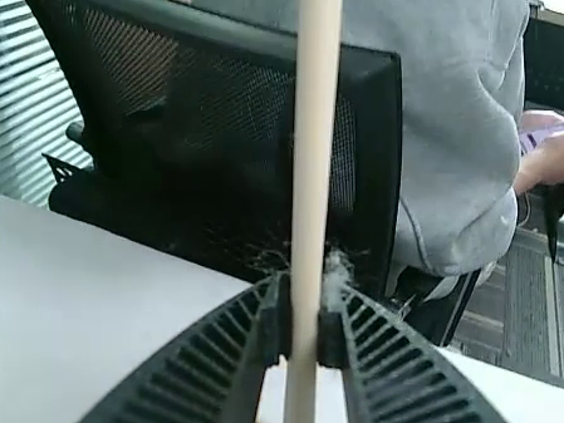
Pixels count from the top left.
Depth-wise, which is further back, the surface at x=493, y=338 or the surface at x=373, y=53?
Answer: The surface at x=493, y=338
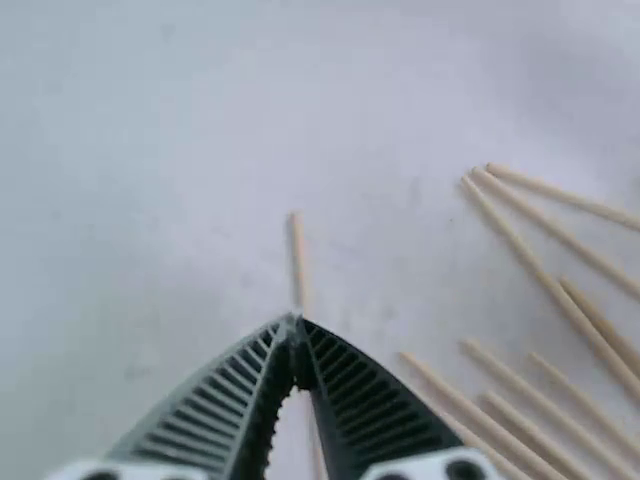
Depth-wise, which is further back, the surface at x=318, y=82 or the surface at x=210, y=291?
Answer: The surface at x=318, y=82
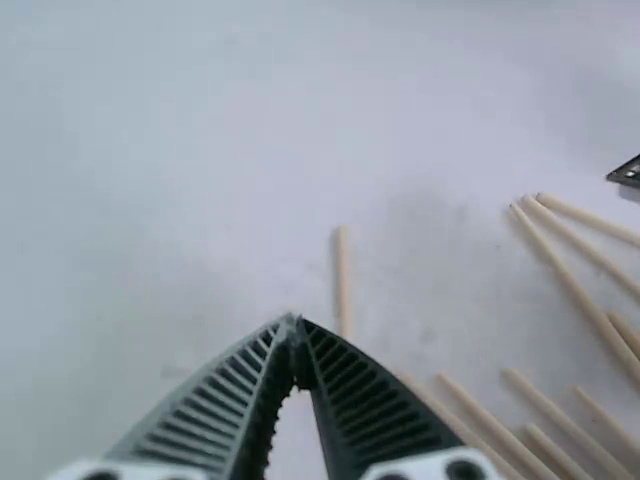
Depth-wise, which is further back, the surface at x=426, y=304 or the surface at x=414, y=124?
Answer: The surface at x=414, y=124
